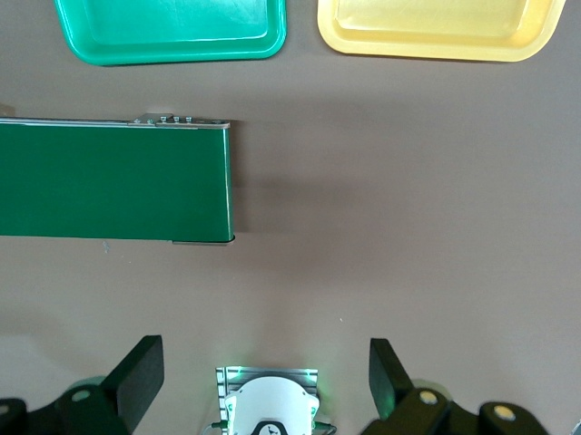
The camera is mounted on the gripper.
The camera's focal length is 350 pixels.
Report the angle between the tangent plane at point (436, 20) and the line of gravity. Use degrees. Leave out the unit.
89

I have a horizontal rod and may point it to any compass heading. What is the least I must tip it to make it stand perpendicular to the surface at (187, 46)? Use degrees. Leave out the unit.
38

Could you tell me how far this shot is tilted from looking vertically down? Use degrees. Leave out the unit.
27

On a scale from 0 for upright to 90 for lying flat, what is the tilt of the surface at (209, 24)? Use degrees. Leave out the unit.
88

